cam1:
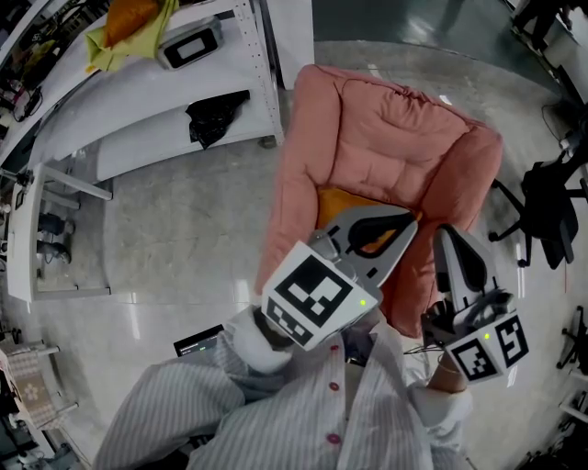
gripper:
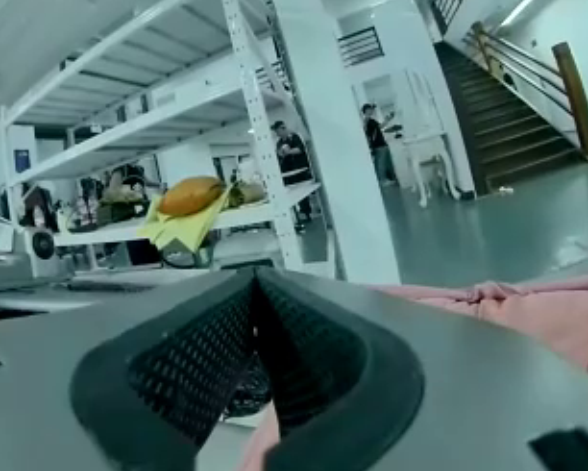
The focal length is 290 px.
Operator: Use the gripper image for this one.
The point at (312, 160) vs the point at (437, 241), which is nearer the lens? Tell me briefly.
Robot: That's the point at (312, 160).
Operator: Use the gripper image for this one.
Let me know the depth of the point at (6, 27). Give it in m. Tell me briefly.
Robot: It's 1.30m away.
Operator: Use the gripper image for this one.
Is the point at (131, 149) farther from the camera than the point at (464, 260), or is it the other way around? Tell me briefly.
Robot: It's the point at (464, 260).
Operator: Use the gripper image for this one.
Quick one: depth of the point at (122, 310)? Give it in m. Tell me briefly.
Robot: Looks like 0.07m.
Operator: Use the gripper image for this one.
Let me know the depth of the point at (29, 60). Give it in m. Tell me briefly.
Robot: 1.85m or so.
